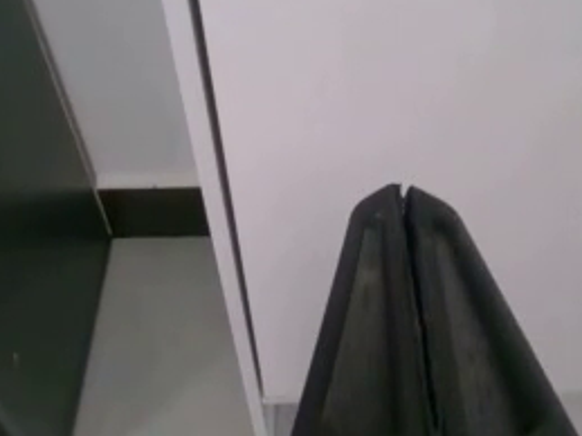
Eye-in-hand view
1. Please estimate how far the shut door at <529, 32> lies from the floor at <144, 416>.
roughly 386mm
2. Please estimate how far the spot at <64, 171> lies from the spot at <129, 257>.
roughly 105mm
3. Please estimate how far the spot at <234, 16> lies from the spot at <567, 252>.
roughly 175mm
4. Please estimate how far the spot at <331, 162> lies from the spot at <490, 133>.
roughly 57mm
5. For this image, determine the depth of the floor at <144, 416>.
roughly 508mm
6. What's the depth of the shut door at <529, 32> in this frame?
roughly 221mm
